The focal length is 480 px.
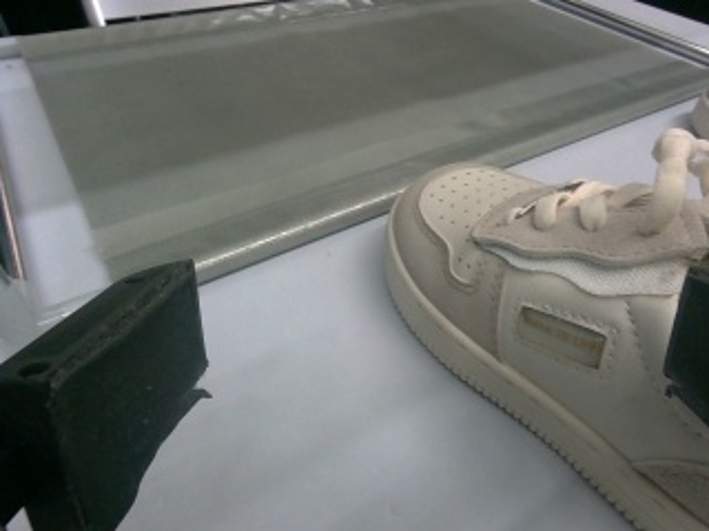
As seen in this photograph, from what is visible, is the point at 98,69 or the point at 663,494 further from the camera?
the point at 98,69

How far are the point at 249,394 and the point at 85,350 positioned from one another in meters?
0.09

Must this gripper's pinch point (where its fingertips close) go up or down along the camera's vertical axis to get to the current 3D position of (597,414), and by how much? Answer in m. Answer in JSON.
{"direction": "down", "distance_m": 0.029}

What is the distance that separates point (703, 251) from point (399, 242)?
0.09 metres

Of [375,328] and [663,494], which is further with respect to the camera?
[375,328]

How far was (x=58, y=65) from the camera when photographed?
12.53 inches

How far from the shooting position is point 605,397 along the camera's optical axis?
0.11 m

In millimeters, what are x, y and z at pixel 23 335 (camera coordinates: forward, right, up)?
(160, -105, -22)

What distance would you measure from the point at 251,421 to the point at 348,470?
1.30 inches

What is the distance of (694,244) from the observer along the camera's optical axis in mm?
99

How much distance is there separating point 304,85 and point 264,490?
24.8cm

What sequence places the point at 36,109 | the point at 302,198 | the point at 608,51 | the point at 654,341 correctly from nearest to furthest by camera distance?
the point at 654,341 < the point at 302,198 < the point at 36,109 < the point at 608,51

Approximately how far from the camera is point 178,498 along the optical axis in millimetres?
130

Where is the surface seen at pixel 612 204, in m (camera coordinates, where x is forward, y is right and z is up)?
(0.122, 0.068, 0.016)

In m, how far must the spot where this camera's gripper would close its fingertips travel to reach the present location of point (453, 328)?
0.04

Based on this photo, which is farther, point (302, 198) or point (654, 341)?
point (302, 198)

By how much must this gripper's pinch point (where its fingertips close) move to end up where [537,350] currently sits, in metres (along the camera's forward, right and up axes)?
(0.010, 0.030, -0.015)

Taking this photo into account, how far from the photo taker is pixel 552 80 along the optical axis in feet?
1.06

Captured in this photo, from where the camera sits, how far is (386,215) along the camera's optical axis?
8.62 inches

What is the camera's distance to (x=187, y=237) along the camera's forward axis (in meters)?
0.20

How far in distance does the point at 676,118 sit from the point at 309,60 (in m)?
0.25

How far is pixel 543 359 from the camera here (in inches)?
4.79

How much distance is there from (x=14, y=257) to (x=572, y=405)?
200 mm

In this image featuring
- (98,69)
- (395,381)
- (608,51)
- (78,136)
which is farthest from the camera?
(608,51)

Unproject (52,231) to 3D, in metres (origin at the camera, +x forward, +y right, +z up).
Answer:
(0.207, -0.124, 0.014)

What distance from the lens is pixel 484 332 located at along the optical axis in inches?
5.37

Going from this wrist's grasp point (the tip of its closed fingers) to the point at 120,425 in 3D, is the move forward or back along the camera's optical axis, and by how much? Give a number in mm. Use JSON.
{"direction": "back", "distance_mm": 44}
